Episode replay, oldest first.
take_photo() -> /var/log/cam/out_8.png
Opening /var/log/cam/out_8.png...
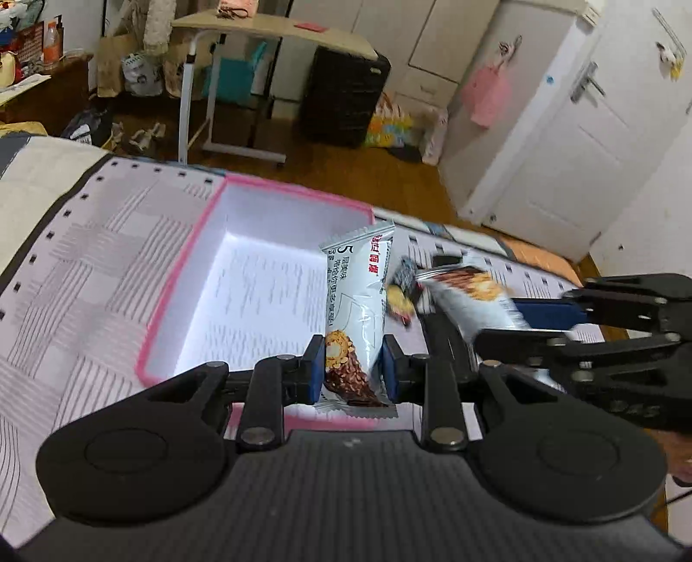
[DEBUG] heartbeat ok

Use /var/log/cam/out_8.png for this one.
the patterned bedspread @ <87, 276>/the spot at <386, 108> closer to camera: patterned bedspread @ <87, 276>
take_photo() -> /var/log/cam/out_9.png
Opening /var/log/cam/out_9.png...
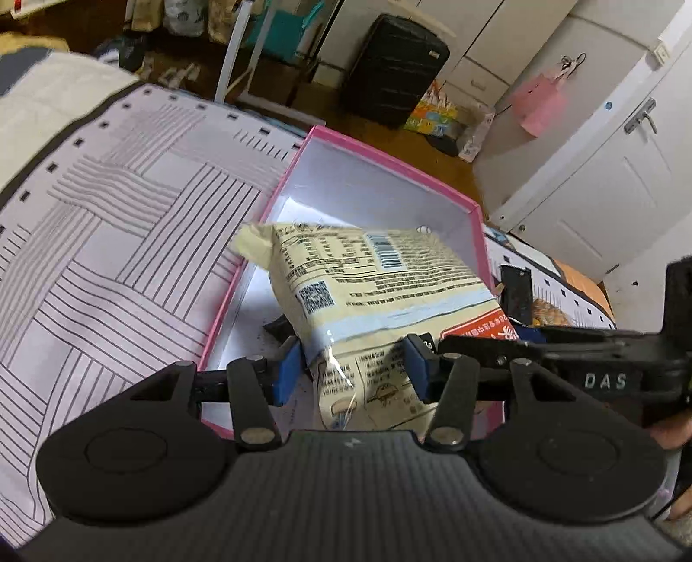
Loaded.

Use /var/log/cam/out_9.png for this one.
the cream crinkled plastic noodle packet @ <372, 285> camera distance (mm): 169
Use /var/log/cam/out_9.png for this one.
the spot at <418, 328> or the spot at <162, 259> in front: spot at <418, 328>
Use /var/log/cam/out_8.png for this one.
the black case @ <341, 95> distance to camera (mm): 1397
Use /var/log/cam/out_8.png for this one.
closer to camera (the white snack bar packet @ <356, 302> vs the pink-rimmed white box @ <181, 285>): white snack bar packet
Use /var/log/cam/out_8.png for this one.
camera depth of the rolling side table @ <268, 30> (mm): 667
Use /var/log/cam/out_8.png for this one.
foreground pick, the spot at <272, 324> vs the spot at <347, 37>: spot at <272, 324>
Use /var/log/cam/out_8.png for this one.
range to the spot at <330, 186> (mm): 1384
